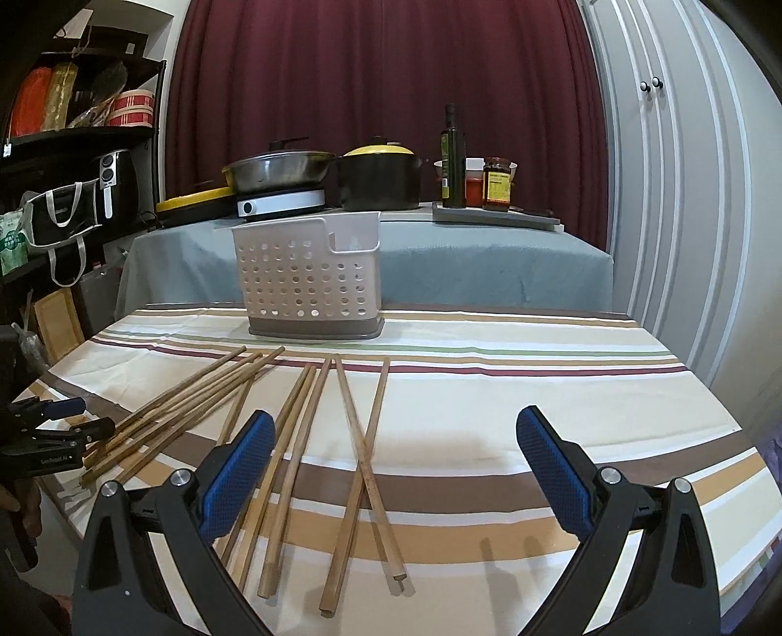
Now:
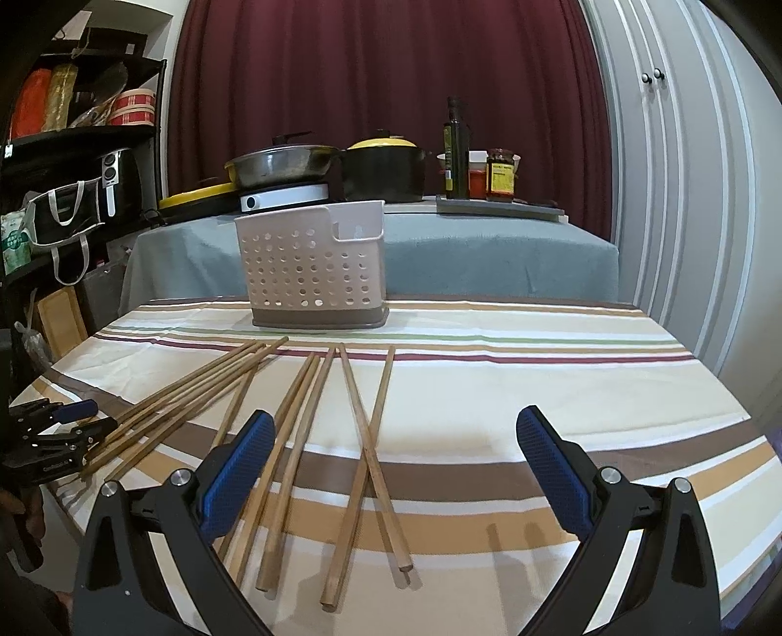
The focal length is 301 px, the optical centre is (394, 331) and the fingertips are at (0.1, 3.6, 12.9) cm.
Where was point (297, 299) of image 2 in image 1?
[293, 309]
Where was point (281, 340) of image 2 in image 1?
[277, 350]
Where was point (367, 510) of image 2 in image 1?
[363, 521]
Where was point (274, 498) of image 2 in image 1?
[273, 509]
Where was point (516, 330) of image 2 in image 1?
[509, 342]
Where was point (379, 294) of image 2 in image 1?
[374, 304]
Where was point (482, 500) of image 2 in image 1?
[474, 512]
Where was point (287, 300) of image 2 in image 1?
[283, 310]
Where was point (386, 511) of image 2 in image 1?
[381, 522]
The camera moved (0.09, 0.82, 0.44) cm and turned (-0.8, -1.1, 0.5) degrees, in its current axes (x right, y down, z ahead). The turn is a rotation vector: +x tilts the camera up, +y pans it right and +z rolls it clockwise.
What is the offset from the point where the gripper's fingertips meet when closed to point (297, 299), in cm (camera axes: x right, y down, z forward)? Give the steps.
Same point in image 1: (293, 309)
Lens distortion: small
Corrected for the turn = (293, 309) rotated by (0.8, 1.1, -0.5) degrees = (299, 306)
Disparity in y = 306 - 299 = 7 px, too small to triangulate
Depth ≈ 34.9 cm
Right of the camera ≈ -11.7 cm
Down from the camera ≈ -3.9 cm
Offset = (right, down, depth) - fingertips = (-11.7, -3.9, 34.9) - (0.1, 3.6, 12.9) = (-11.8, -7.5, 22.0) cm
Between the fingers? no
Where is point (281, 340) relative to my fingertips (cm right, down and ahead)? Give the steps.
Same point in image 1: (277, 350)
Lens distortion: small
Corrected for the turn = (277, 350) rotated by (0.8, 1.1, -0.5) degrees = (284, 347)
Disparity in y = 347 - 340 = 7 px, too small to triangulate
Depth ≈ 31.5 cm
Right of the camera ≈ -12.5 cm
Down from the camera ≈ 1.1 cm
Offset = (right, down, depth) - fingertips = (-12.5, 1.1, 31.5) - (0.1, 3.6, 12.9) = (-12.6, -2.5, 18.6) cm
Between the fingers? no
